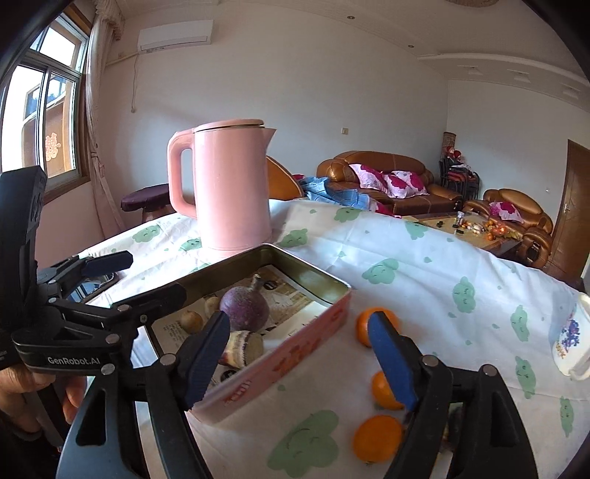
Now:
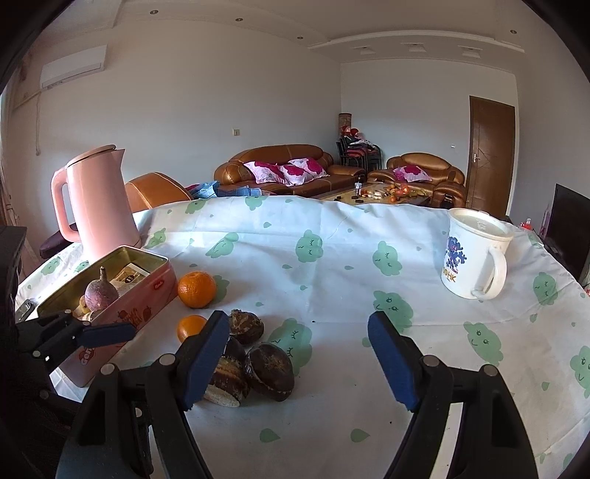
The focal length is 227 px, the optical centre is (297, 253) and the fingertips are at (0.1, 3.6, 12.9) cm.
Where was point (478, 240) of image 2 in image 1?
out of view
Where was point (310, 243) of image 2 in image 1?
[465, 291]
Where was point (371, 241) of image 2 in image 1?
[513, 302]
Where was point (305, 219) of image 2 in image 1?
[463, 265]
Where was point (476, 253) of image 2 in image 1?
[585, 340]
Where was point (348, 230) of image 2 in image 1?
[498, 286]
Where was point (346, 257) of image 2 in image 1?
[492, 313]
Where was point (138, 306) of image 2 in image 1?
[311, 338]
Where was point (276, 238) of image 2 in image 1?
[436, 278]
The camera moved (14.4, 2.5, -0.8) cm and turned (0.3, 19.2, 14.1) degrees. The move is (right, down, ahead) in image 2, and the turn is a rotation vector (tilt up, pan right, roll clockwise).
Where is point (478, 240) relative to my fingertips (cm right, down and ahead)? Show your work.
Match in image 1: out of view, so can't triangulate
Estimated depth ≈ 19.5 cm
Right of the camera ≈ 20.4 cm
Down from the camera ≈ -1.5 cm
Offset = (right, down, depth) − fingertips = (20.4, -1.5, 19.5) − (0.1, 3.6, 12.9) = (20.3, -5.1, 6.6) cm
If I closed now, would that point be between the fingertips? no
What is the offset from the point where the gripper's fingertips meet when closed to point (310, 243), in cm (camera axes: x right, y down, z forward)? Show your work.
Match in image 1: (465, 291)
Lens distortion: too large to triangulate
Estimated depth ≈ 36.3 cm
Right of the camera = (x − centre x) × depth / focal length = (310 − 297) × 36.3 / 227 = 2.1 cm
Down from the camera = (y − centre y) × depth / focal length = (243 − 253) × 36.3 / 227 = -1.6 cm
Offset = (right, down, depth) − fingertips = (2.1, -1.6, 36.3) − (0.1, 3.6, 12.9) = (2.0, -5.2, 23.4) cm
If I closed now, would that point be between the fingertips? no
